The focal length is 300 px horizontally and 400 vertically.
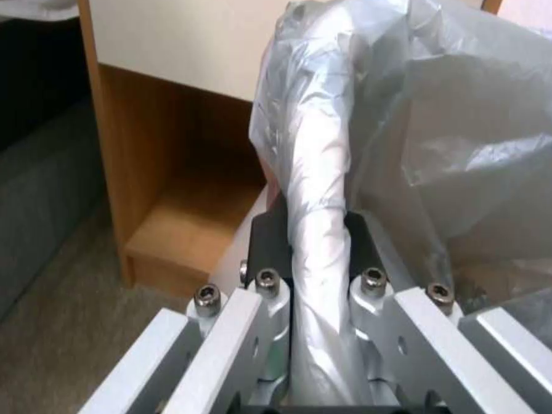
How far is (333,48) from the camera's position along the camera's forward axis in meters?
0.128

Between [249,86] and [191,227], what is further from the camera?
[191,227]

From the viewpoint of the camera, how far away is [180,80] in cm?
32.4

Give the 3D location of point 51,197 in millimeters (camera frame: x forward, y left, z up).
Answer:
(484, 363, 12)

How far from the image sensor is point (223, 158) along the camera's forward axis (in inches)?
26.68

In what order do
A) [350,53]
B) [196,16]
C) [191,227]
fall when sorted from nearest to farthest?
1. [350,53]
2. [196,16]
3. [191,227]

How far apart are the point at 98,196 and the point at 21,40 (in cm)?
28.6

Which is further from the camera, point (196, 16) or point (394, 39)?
point (196, 16)

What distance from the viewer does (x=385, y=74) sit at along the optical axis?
0.519ft

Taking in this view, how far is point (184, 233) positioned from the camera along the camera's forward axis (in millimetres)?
526

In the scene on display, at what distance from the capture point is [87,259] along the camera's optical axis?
1.747 ft

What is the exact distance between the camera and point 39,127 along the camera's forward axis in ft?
1.395

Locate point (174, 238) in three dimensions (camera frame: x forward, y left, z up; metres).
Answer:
(0.514, 0.173, -0.040)

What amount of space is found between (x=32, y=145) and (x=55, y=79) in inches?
3.06

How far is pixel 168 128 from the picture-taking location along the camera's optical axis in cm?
53.6

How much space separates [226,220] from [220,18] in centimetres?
31.5

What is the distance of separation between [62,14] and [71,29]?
0.193ft

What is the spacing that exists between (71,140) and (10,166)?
105mm

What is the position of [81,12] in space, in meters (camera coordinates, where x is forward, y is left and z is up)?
(0.312, 0.204, 0.153)

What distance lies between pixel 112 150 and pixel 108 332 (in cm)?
21.5

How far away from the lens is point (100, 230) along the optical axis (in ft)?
1.879

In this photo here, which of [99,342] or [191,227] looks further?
[191,227]

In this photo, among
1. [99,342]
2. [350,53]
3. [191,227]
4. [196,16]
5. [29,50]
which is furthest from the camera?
[191,227]
